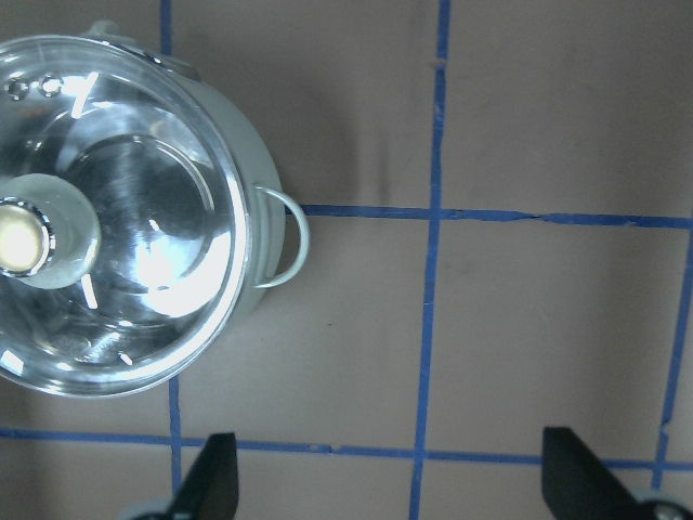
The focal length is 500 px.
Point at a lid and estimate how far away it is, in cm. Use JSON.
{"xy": [100, 119], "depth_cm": 39.0}
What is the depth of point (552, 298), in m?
0.47
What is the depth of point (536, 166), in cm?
44.6
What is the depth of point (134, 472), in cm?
50.9
